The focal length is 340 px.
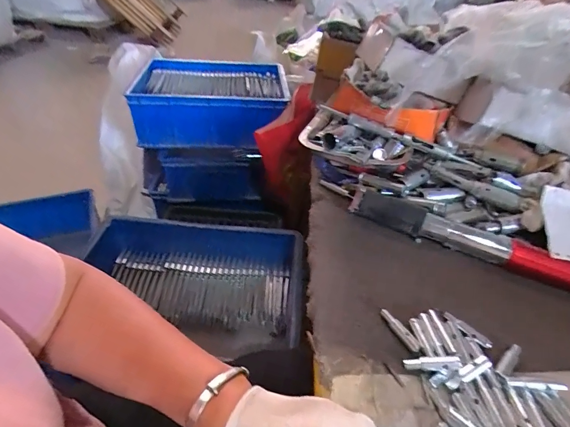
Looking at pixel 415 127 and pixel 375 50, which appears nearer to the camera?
pixel 415 127

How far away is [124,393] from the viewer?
0.298 metres

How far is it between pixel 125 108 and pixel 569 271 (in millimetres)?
1340

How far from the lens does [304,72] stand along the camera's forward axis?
156.2cm

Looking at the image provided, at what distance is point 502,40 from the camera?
1.771 ft

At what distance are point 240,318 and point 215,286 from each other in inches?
3.28

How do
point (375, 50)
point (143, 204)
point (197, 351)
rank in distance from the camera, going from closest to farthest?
point (197, 351) < point (375, 50) < point (143, 204)

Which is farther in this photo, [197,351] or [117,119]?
[117,119]

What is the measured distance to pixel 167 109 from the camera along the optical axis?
2.907ft

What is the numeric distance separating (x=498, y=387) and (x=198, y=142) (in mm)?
845

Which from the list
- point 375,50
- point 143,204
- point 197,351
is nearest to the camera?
point 197,351

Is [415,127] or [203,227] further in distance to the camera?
[203,227]

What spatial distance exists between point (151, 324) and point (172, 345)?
0.031 metres

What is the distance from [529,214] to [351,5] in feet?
4.141

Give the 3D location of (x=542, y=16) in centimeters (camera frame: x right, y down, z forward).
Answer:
(39.3, -30.1, 52.6)

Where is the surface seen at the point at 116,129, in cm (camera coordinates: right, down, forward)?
(-63.2, -31.7, 129.1)

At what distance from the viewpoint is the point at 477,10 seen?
68.3cm

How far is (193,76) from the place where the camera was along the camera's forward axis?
3.415ft

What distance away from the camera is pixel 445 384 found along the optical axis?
32.7 centimetres

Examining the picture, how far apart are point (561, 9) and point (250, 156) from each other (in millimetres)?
705

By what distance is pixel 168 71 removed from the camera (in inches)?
41.29

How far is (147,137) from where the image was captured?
90.4 cm

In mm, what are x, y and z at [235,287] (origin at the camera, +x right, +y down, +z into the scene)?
(-100, 152, 704)
